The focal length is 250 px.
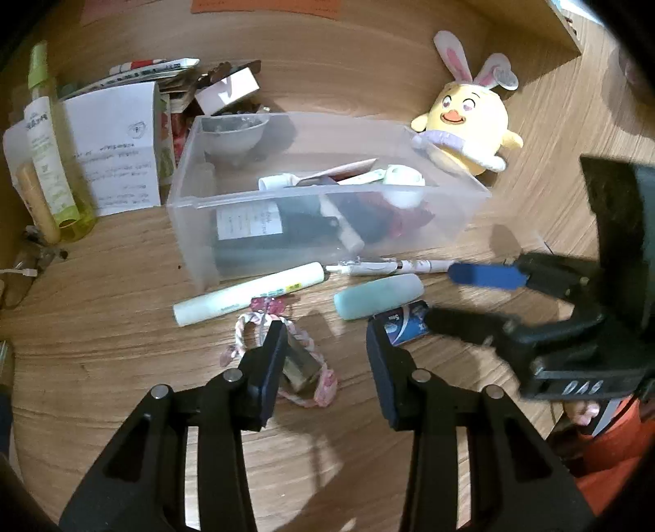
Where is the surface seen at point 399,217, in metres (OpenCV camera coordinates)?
(0.055, -0.036, 0.183)

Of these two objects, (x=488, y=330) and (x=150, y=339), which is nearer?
(x=488, y=330)

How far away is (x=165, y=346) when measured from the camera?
0.13m

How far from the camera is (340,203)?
151 millimetres

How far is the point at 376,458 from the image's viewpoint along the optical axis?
11.1 cm

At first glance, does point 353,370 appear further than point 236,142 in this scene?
No

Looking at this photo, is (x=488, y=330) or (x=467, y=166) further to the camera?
(x=467, y=166)

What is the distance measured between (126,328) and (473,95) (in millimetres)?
522

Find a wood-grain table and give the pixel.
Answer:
[102, 327]

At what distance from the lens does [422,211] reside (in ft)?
0.61

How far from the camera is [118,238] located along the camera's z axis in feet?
0.59

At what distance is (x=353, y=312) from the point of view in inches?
6.59

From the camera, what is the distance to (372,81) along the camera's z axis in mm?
336

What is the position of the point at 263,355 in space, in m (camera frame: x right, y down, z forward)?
(-0.025, 0.035, 0.092)

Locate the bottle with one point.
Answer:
(44, 135)

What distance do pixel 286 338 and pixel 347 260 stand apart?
0.10 meters

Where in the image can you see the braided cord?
(327, 388)

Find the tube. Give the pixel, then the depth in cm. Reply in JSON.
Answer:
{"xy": [249, 293], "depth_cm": 15.8}

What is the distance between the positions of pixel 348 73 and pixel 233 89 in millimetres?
197

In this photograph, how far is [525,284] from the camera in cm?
14.0

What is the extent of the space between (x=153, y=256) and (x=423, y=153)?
30.9 cm

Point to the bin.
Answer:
(192,196)

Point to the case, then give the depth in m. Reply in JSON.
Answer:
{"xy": [378, 295], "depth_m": 0.176}
